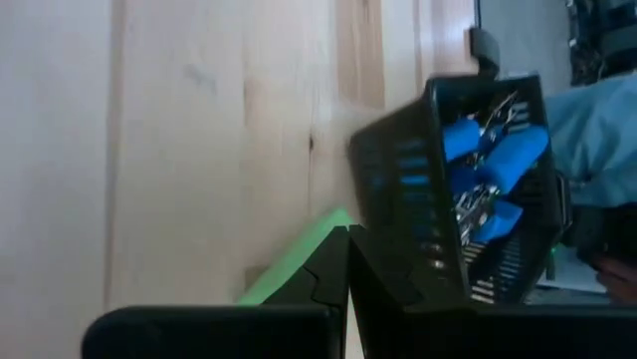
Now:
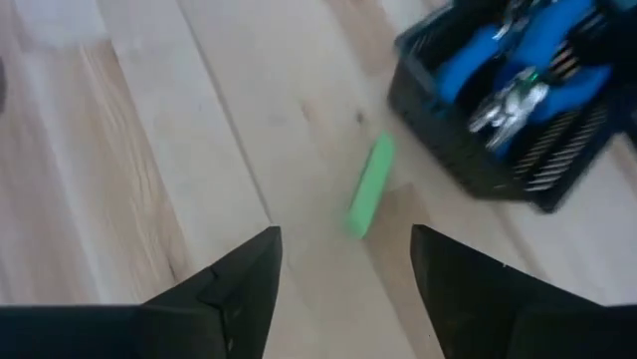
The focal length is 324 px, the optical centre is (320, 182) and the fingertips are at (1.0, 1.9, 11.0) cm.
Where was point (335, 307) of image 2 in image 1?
out of view
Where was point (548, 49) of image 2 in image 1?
[517, 174]
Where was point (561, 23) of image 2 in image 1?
[529, 154]
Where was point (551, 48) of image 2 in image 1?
[518, 176]
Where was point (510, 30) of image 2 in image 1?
[485, 134]
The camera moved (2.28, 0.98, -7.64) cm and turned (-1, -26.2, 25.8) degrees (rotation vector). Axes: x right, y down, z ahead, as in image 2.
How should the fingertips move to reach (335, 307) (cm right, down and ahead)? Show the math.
Match in image 1: out of view, so can't triangulate
Depth ~ 18.6 cm
Right of the camera = (x - centre x) * depth / focal length = (335 - 320) * 18.6 / 324 = 0.9 cm
Down from the camera = (y - centre y) * depth / focal length = (307 - 182) * 18.6 / 324 = 7.2 cm
Offset = (right, down, depth) - fingertips = (0.9, 7.2, 18.6) - (1.0, 1.9, 11.0) = (-0.1, 5.3, 7.6) cm
If I closed now, would that point be between the fingertips? no
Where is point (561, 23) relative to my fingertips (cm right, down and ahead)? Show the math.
Match in image 1: (529, 154)
Lens distortion: small
Corrected for the turn = (529, 154) rotated by (1, 26.2, -25.8) degrees = (785, -56)
Shift in x = 785 - 561 = 224 px
Pixels from centre = 785 - 320 = 465 px
Depth = (focal length * move right - pixels from centre * move ahead) / shift = (324 * 2.28 - 465 * (-7.64)) / 224 = (738.72 - (-3552.6)) / 224 = 4291.32 / 224 = 19.2 cm
Right of the camera ~ 14.5 cm
Down from the camera ~ -9.6 cm
Offset = (right, down, depth) - fingertips = (14.5, -9.6, 19.2) - (1.0, 1.9, 11.0) = (13.5, -11.5, 8.2) cm
If I closed now, would that point be between the fingertips? no
